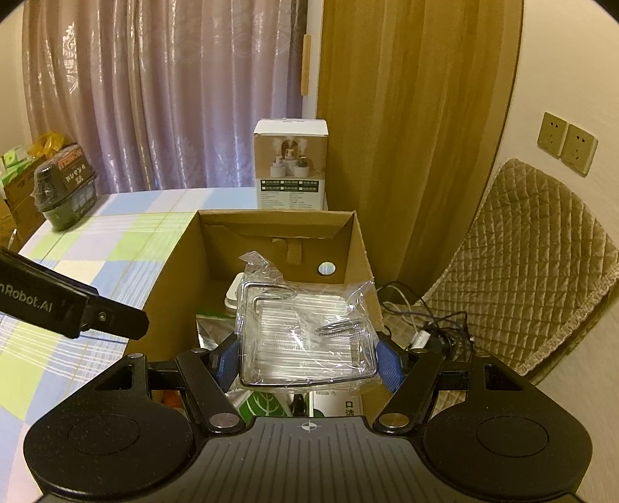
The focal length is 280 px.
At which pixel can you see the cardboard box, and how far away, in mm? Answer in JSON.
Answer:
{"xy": [360, 248], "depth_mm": 328}

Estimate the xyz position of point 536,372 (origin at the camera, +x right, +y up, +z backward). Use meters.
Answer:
(0.516, -0.236, -0.472)

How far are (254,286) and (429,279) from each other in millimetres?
923

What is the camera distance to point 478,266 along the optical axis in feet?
2.159

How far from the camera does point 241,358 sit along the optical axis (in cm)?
11.9

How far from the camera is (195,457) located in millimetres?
45

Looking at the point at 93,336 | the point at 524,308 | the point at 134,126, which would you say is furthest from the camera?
the point at 134,126

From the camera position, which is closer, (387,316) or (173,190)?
(173,190)

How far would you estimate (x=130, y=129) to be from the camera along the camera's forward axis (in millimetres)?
1242

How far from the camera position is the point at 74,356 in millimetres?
312

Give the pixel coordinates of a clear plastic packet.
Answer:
(306,333)

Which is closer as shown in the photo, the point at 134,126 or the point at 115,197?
the point at 115,197

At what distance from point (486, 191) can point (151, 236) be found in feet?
2.892

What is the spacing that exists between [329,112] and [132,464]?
676 mm

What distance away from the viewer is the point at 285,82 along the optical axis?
1.210 metres

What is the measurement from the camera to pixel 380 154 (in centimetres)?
65.4

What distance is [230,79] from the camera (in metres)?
1.193

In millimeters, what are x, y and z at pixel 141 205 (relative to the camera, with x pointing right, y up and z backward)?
(-422, 156, -629)

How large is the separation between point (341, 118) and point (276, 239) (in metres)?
0.382
